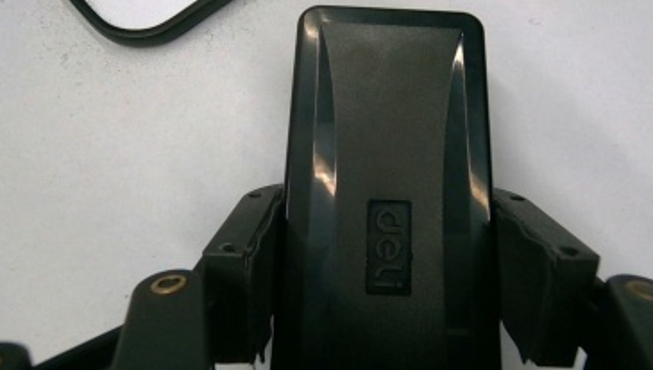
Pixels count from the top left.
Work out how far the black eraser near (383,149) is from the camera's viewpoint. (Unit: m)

approximately 0.079 meters

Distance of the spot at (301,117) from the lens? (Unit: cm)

approximately 8.2 centimeters

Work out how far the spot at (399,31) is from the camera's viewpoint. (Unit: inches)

approximately 3.3 inches

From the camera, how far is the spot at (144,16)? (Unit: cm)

approximately 12.8 centimeters

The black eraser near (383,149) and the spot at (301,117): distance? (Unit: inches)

approximately 0.7 inches

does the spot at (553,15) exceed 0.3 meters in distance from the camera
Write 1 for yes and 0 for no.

0

